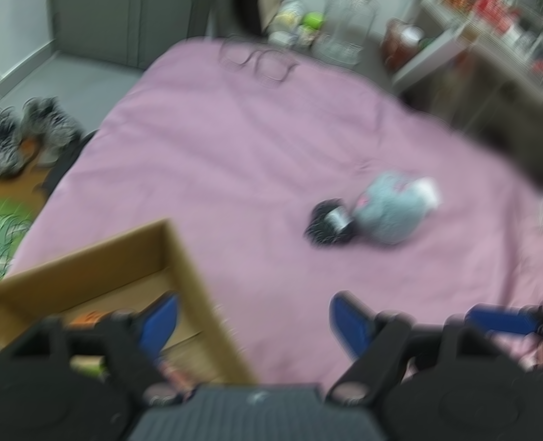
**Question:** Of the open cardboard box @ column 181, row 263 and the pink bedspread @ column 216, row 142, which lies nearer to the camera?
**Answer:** open cardboard box

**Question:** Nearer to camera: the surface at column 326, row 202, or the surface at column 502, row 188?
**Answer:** surface at column 326, row 202

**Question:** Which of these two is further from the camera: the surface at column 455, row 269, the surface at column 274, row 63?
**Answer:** surface at column 274, row 63

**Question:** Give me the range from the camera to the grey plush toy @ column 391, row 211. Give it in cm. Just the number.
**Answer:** 35.3

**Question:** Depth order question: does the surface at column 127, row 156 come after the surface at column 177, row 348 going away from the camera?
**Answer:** Yep

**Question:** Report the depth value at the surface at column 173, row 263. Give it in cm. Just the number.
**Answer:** 25.8

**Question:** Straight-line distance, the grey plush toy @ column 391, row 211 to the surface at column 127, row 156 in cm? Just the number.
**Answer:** 31.9

